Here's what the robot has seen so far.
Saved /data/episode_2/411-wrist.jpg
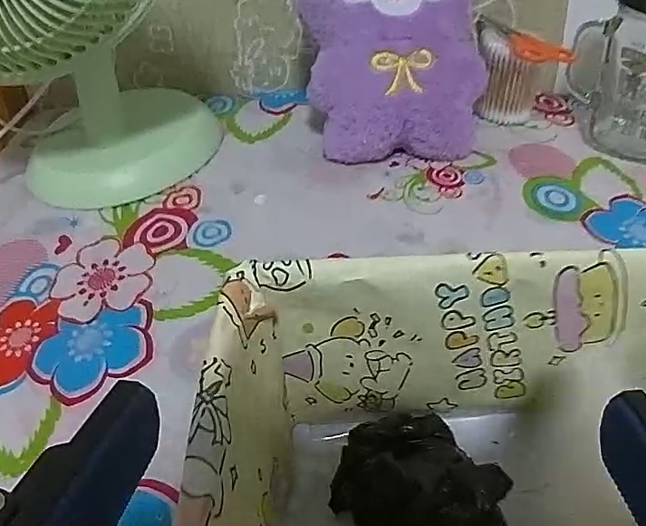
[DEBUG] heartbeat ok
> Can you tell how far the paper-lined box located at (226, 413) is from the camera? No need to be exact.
approximately 15 cm
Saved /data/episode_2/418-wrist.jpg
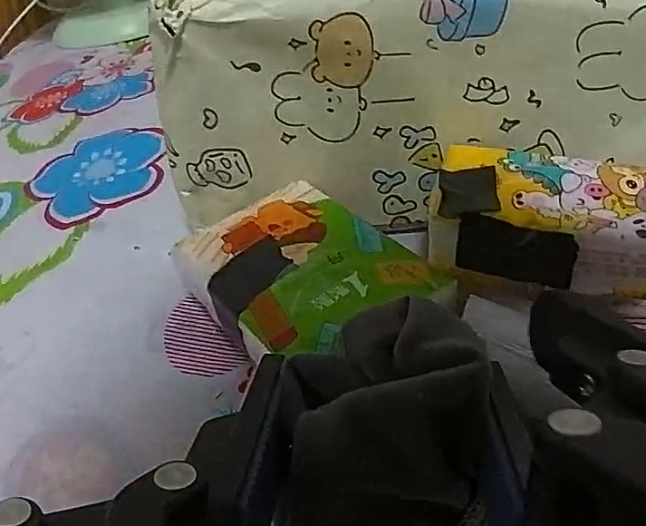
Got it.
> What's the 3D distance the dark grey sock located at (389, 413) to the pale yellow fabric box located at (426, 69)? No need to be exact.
approximately 12 cm
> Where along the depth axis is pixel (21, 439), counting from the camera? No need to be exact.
approximately 15 cm
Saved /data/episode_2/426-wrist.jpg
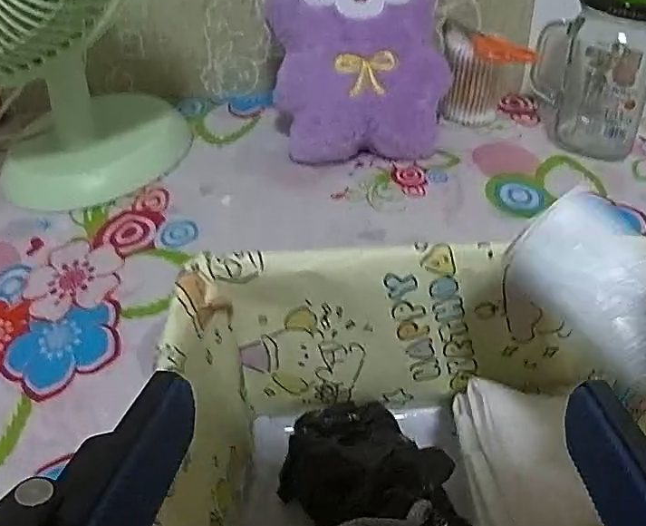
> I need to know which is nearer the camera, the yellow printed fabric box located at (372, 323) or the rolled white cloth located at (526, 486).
the rolled white cloth
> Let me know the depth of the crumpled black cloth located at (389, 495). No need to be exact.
approximately 17 cm
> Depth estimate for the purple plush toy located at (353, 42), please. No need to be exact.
approximately 38 cm
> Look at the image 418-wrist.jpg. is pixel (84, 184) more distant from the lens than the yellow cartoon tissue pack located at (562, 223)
yes
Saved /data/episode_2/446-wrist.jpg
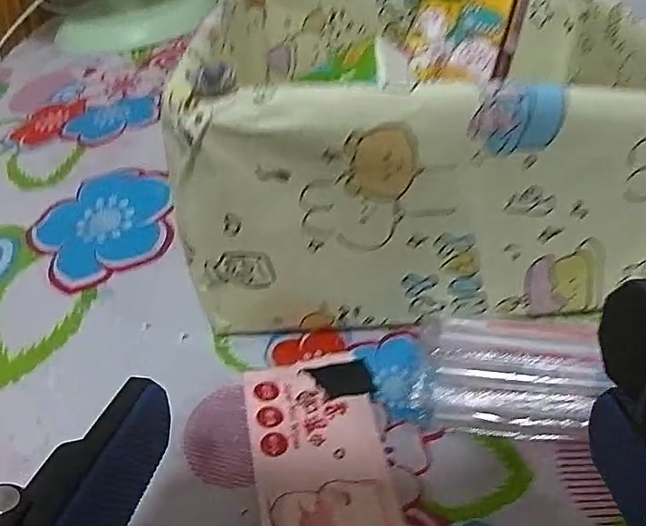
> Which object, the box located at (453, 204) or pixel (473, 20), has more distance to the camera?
pixel (473, 20)
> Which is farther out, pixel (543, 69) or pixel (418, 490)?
pixel (543, 69)
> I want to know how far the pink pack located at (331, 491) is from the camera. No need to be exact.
approximately 15 cm
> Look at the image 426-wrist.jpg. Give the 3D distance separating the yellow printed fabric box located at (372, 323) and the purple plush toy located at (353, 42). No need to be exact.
approximately 26 cm
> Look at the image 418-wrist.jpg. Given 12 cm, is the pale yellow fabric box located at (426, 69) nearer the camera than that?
no
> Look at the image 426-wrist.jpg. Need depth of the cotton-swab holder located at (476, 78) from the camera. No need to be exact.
approximately 44 cm
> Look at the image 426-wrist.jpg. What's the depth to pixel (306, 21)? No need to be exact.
approximately 39 cm
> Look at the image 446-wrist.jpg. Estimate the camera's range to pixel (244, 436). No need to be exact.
approximately 18 cm
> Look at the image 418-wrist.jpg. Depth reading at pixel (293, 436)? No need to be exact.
approximately 9 cm
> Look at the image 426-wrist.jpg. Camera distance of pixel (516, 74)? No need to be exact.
approximately 45 cm
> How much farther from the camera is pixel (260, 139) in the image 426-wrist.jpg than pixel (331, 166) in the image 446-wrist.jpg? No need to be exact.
31 cm
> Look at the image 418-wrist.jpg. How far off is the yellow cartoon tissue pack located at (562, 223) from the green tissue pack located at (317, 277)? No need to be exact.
approximately 7 cm
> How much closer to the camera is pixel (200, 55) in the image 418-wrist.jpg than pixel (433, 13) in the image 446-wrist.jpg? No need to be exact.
8 cm
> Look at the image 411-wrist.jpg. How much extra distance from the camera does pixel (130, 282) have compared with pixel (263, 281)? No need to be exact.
approximately 14 cm
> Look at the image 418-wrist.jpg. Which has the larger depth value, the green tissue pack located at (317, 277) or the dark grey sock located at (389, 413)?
the green tissue pack
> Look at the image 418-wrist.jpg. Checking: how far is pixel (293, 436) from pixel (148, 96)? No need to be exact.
approximately 32 cm
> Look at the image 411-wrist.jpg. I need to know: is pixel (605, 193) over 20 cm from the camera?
yes
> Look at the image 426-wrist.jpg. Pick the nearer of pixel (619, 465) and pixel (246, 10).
pixel (619, 465)
